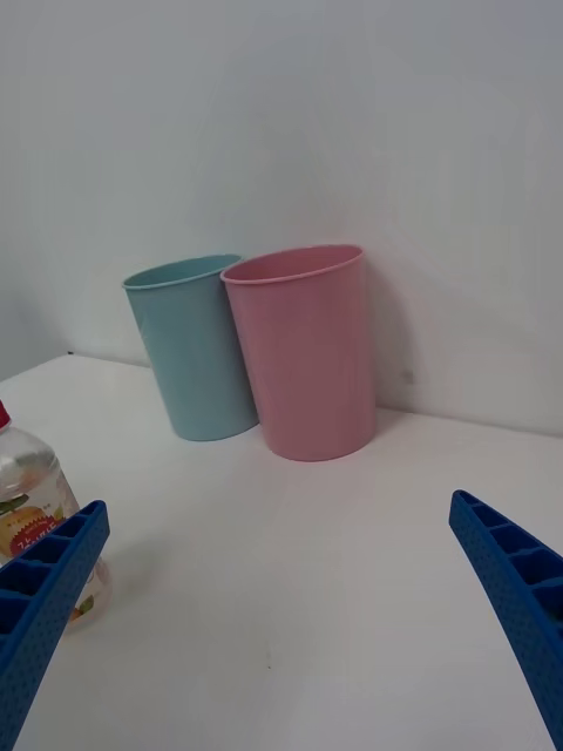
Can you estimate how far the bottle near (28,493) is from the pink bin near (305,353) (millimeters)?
Estimated: 283 mm.
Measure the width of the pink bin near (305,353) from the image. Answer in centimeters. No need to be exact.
About 15 cm across.
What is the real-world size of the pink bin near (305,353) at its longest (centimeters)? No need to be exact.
Around 27 cm, longest side.
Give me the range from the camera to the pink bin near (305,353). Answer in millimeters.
487 mm or so.
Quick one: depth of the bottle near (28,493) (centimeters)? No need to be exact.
The bottle near (28,493) sits about 34 cm away.
